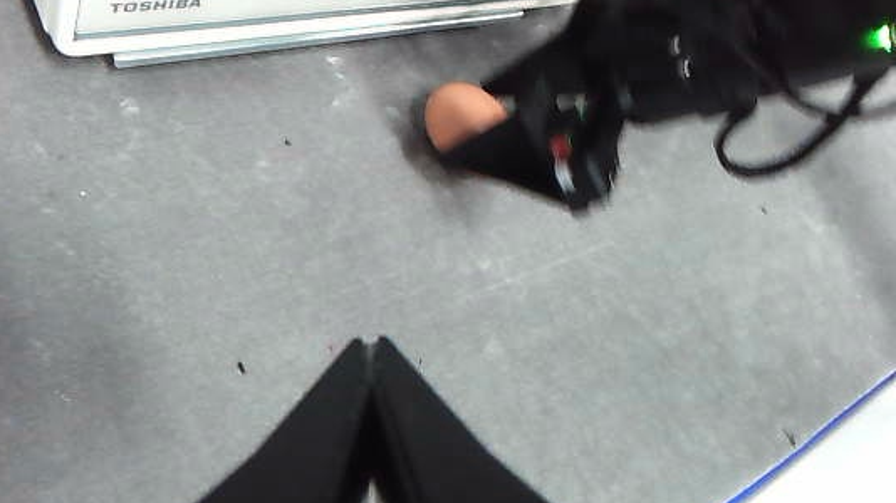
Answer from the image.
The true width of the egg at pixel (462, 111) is 3.9 centimetres.
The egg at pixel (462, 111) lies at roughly 40.6 centimetres from the camera.
